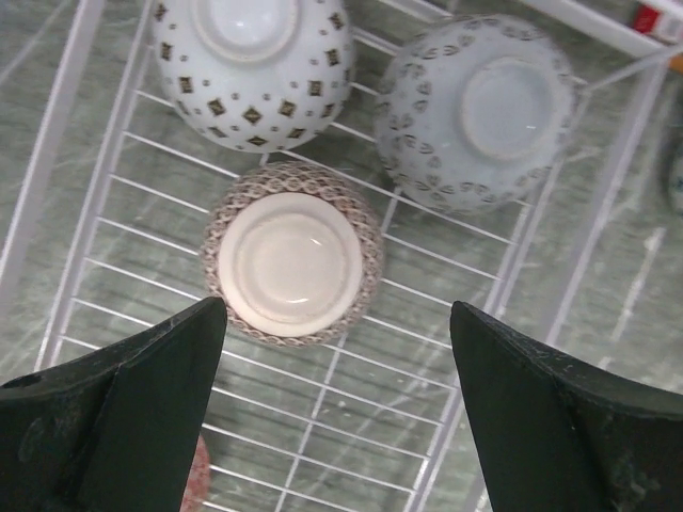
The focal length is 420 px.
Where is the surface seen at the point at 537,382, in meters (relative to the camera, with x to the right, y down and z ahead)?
(0.042, 0.026, 0.088)

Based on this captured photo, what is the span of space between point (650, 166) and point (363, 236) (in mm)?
261

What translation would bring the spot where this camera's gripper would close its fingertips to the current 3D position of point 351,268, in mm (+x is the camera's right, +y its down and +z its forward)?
(5, -14, 71)

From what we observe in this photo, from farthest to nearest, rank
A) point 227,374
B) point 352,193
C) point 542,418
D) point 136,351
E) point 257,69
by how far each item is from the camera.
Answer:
1. point 227,374
2. point 352,193
3. point 257,69
4. point 136,351
5. point 542,418

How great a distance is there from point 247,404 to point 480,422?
0.851 ft

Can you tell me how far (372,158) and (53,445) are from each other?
276 mm

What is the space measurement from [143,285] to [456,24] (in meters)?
0.26

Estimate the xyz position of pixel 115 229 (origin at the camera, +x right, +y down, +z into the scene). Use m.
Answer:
(-0.161, -0.021, 0.296)

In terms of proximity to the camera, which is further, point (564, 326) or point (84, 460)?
point (564, 326)

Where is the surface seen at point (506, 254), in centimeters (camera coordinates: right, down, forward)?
(12.9, -0.4, 32.5)

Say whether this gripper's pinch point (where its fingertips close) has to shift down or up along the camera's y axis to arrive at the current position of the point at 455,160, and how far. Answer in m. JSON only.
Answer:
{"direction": "up", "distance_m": 0.071}

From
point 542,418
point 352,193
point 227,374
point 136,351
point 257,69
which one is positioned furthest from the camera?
point 227,374

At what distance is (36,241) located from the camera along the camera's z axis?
294 millimetres

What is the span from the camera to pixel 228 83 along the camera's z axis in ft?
0.69

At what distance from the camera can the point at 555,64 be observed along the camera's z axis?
216mm

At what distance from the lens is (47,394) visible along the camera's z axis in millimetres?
65

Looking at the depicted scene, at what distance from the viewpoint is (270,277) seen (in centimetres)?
21.2

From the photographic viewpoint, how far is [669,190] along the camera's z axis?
33.2 centimetres

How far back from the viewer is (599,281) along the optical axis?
1.097ft

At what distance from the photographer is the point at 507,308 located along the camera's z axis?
33.0cm

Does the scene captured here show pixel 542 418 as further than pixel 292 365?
No

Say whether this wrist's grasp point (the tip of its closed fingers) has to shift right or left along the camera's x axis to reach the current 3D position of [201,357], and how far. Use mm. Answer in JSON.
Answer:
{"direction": "left", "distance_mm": 43}

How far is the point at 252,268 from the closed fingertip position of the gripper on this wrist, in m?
0.08

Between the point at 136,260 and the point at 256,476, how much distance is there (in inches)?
7.48

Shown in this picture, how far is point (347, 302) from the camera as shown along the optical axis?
22.1 cm

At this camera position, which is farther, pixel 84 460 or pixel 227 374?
pixel 227 374

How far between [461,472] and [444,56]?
195 millimetres
